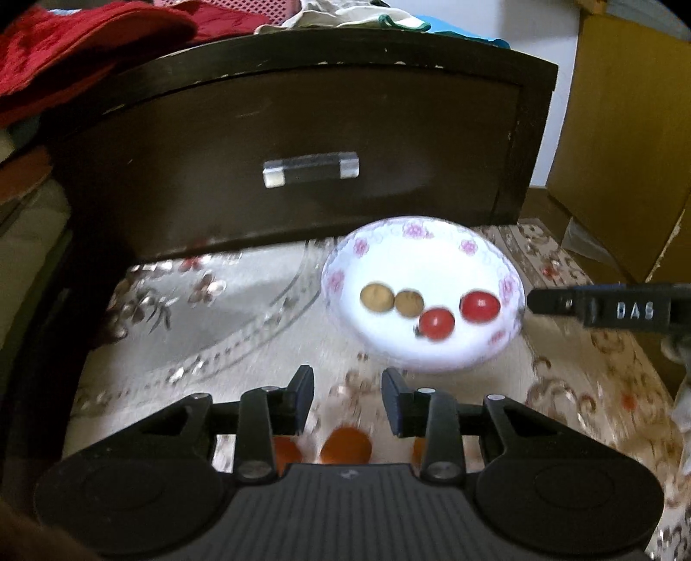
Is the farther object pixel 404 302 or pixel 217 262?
pixel 217 262

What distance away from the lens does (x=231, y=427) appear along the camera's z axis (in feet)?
0.289

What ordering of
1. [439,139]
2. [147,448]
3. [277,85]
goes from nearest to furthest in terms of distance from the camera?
[147,448], [277,85], [439,139]

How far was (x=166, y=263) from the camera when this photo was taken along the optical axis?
32.4cm

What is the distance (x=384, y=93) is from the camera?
24.6 cm

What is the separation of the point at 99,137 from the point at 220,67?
13.8cm

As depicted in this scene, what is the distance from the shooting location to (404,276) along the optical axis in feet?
1.001

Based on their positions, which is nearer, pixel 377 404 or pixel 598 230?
pixel 377 404

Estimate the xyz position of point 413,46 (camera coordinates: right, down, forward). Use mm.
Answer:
(57, -219, 211)

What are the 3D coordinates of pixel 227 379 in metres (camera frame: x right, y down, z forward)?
(-0.097, 0.065, 0.241)

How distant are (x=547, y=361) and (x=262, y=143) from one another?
32.3cm

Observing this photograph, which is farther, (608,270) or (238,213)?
(608,270)

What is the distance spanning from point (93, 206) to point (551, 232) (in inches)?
41.52

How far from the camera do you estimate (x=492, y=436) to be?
7.4 cm

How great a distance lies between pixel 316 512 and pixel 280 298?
0.260 metres

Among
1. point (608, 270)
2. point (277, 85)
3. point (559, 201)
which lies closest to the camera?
point (277, 85)

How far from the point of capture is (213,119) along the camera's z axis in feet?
0.770

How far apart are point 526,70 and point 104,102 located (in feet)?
1.336

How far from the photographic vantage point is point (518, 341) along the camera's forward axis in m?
0.258

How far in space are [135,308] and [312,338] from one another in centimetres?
19.7

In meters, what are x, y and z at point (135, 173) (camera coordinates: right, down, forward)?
(-0.210, -0.124, 0.250)

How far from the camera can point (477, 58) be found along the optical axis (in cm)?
22.0

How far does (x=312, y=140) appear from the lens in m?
0.270
